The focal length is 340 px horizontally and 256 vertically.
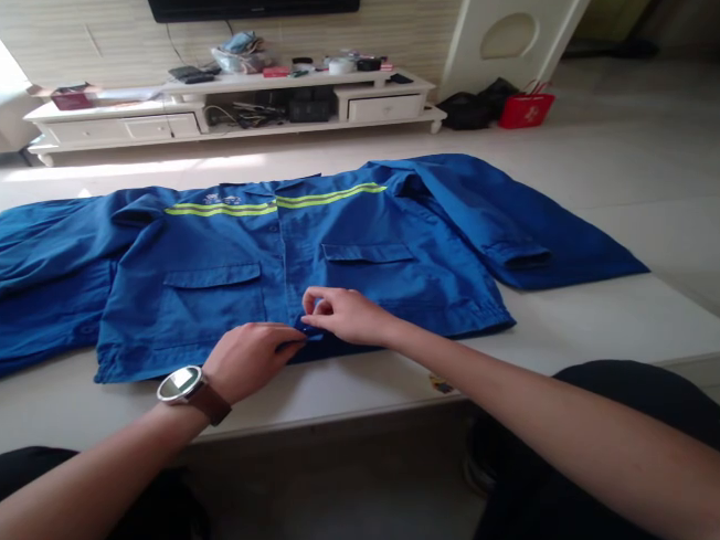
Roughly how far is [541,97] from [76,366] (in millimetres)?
2568

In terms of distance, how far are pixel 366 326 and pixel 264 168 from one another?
1.609 m

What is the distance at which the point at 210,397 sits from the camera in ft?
1.055

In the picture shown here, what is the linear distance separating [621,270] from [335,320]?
1.719 feet

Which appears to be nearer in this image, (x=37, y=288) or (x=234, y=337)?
(x=234, y=337)

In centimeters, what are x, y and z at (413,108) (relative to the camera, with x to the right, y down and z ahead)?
(28.8, -113.3, 175.6)

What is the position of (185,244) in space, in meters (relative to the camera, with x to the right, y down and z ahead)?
(-0.342, -0.062, 0.621)

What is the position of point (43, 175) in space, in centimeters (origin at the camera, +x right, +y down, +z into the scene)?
(-172.2, -66.3, 151.9)

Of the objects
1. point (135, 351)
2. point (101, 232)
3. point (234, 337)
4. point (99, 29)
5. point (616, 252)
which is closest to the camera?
point (234, 337)

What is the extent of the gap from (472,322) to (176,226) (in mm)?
582

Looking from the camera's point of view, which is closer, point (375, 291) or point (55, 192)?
point (375, 291)

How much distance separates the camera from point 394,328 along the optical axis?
0.381 meters

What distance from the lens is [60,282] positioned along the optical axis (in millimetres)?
515

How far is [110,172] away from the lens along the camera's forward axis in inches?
60.49

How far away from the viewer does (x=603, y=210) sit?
1.497 metres

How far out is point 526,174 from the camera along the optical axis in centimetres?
175.8

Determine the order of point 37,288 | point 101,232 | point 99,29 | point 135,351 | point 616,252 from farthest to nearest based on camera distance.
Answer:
point 99,29 → point 616,252 → point 101,232 → point 37,288 → point 135,351

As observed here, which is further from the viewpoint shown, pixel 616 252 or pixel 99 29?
pixel 99 29

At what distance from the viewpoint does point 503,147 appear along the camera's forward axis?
199.6 centimetres

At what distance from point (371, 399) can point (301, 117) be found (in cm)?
175.5

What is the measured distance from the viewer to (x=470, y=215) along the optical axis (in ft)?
2.088

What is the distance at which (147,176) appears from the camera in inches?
62.23

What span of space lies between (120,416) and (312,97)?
1.818 metres
